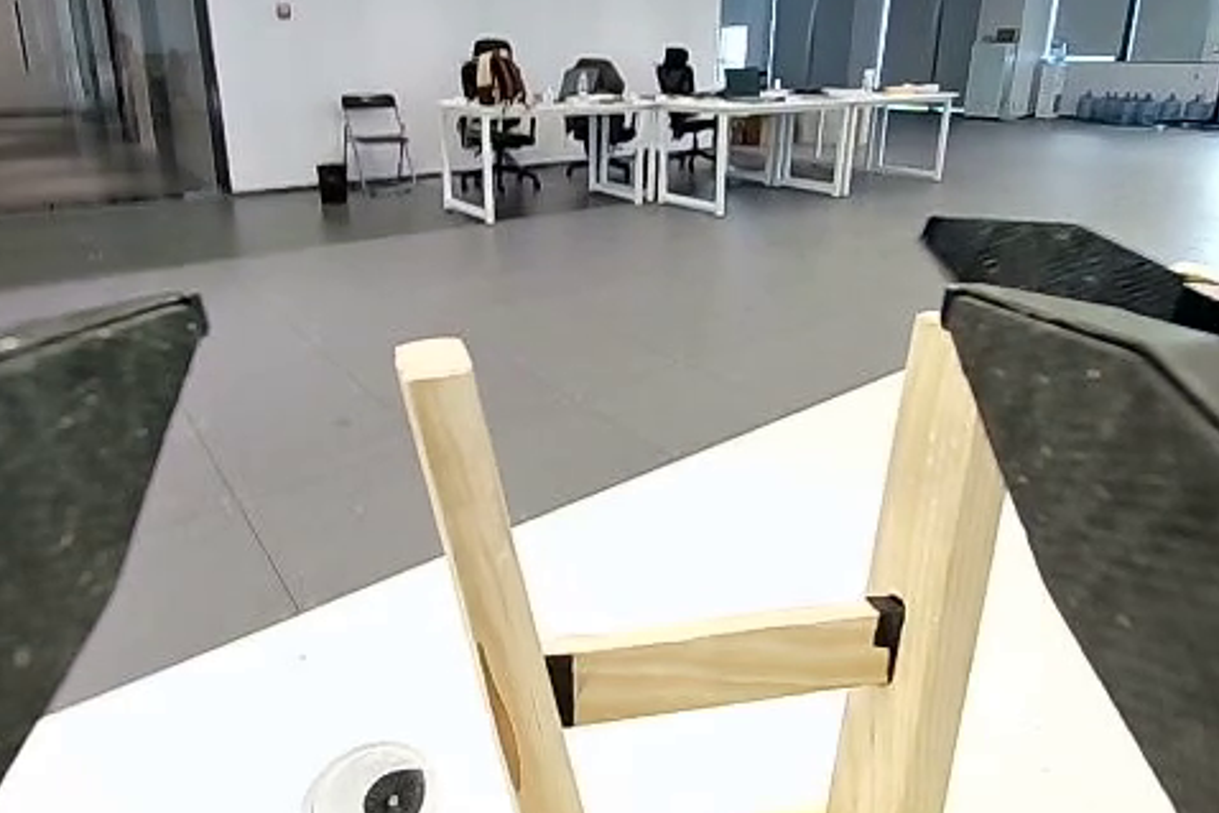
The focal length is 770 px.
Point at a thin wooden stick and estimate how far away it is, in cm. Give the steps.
Pixel: (511, 674)
Endpoints: (466, 619), (528, 603)
Size in pixels = √((528 − 466)² + (619 − 603)²) = 64 px
Actual size ≈ 1.3 cm
Depth = focal length × actual size ÷ size in pixels = 770 × 1.3 ÷ 64 = 15.6 cm
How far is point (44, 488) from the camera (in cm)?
6.7
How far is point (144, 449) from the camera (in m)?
0.082
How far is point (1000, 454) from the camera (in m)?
0.085
